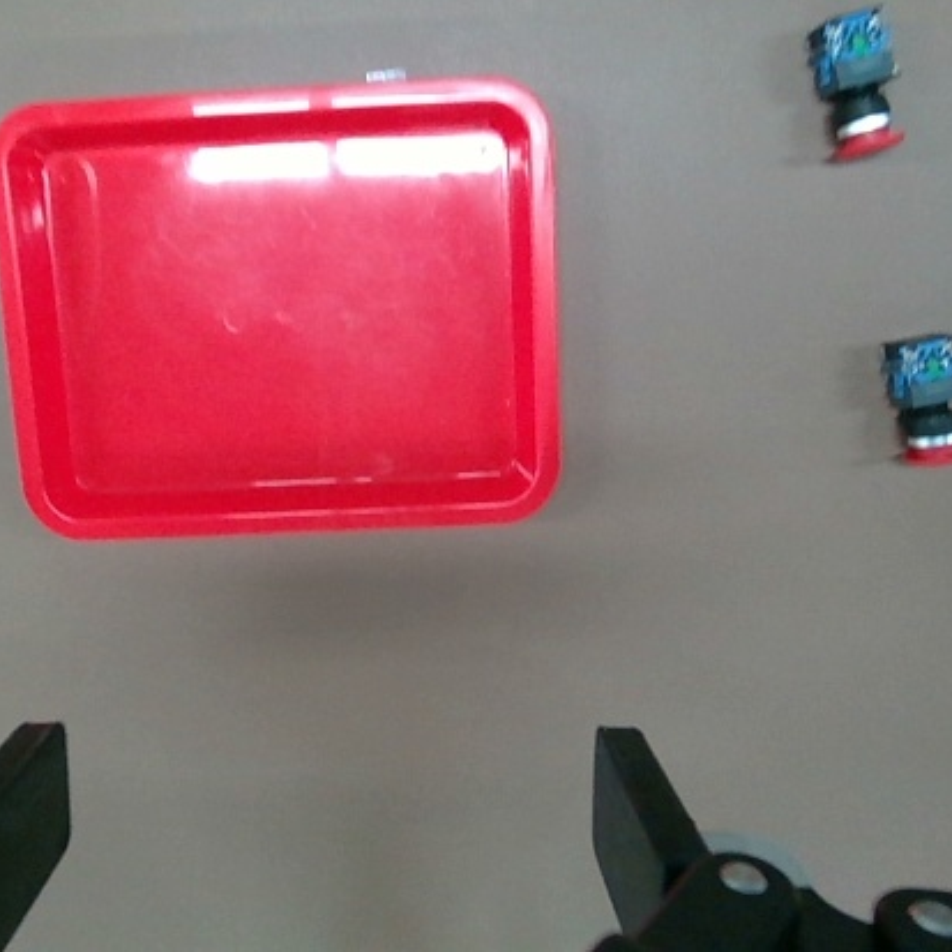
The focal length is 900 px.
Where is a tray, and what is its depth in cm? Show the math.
Pixel: (282, 296)
Edges: (5, 322), (555, 297)
Apparent span = √((555 - 5)² + (322 - 297)²) = 551 px
True span ≈ 33.2 cm
Depth = focal length × true span / apparent span = 900 × 33.2 / 551 = 54.2 cm
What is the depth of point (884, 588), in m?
0.58
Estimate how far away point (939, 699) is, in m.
0.60
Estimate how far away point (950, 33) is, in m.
0.52
